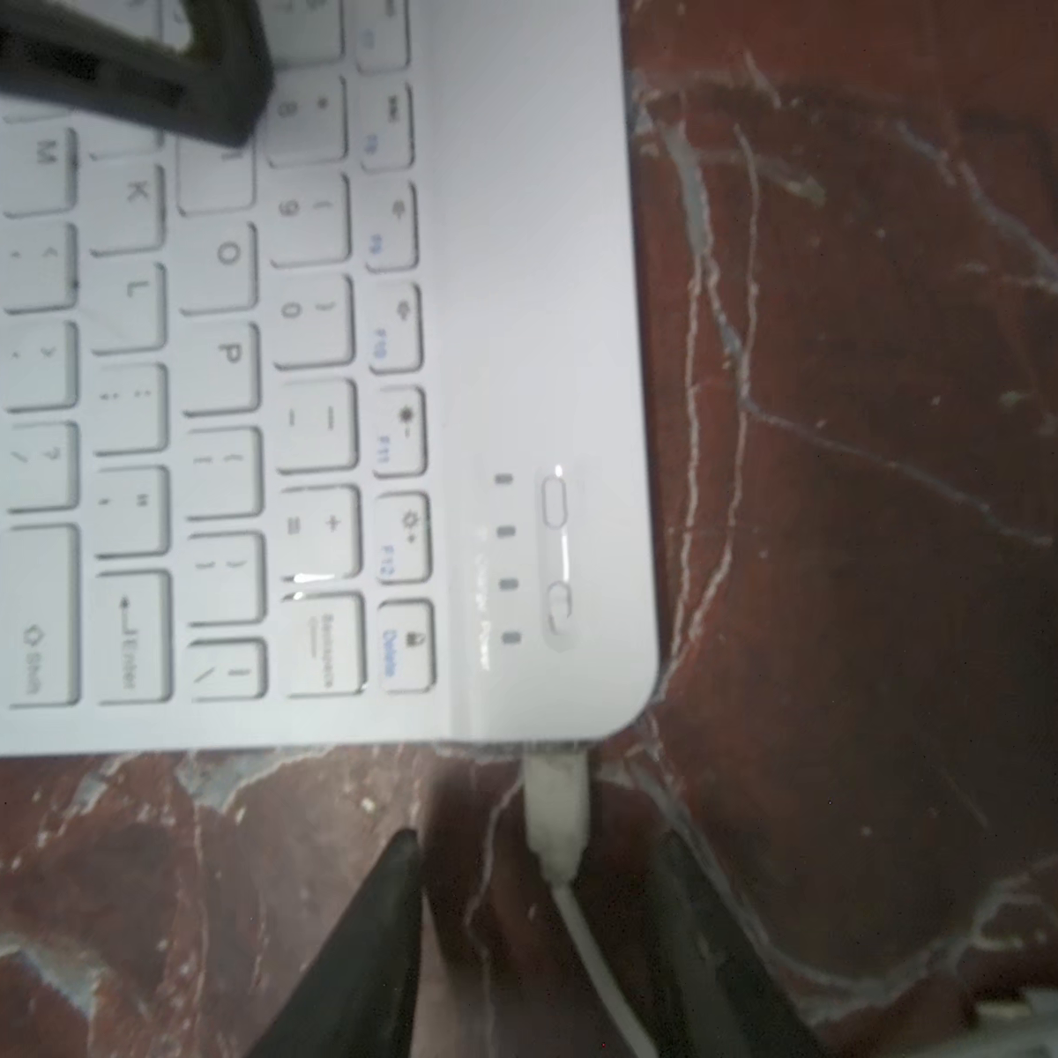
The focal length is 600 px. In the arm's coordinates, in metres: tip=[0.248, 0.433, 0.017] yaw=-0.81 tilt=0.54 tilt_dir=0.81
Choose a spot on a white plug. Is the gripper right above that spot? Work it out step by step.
White plug: pixel (556, 795)
Going straight down, the gripper lands at: (535, 852)
Error right in the picture ≈ 0.003 m
Error up in the picture ≈ 0.009 m
Picture right, in the arm's axes = (cos(yaw), sin(yaw)) = (cos(-0.81), sin(-0.81)) = (0.689, -0.724)
Picture up, in the arm's axes = (-sin(yaw), cos(yaw)) = (0.724, 0.689)
Move = error right × picture right + error up × picture up = 0.003 × (0.689, -0.724) + 0.009 × (0.724, 0.689) = (0.009, 0.004) m
Goal = tip + move = (0.248, 0.433) + (0.009, 0.004) = (0.257, 0.437) m
Distance to move = √(0.009² + 0.004²) = 0.010 m
Lined up (within 0.02 m)? 0.010 < 0.02, so yes
